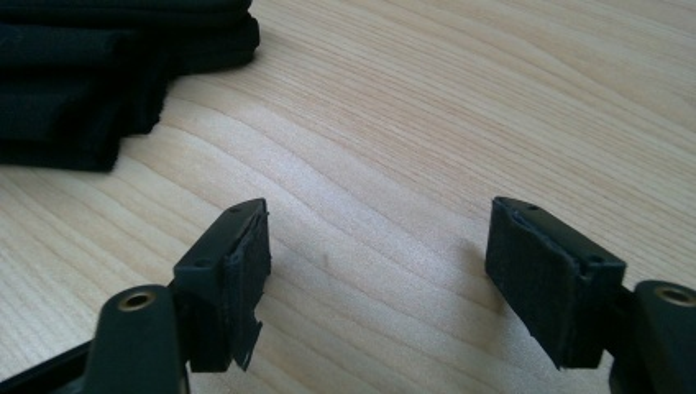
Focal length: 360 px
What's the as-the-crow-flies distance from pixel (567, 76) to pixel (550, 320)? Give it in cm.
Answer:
Estimated: 12.3 centimetres.
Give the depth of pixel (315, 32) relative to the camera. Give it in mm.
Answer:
Its depth is about 164 millimetres.
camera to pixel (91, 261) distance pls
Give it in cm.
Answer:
Roughly 10.7 centimetres from the viewpoint.
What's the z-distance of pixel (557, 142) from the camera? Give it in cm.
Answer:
Depth: 13.1 centimetres.
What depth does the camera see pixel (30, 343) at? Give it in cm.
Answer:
Roughly 9.6 centimetres from the viewpoint.
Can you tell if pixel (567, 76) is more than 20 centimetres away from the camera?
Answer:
No
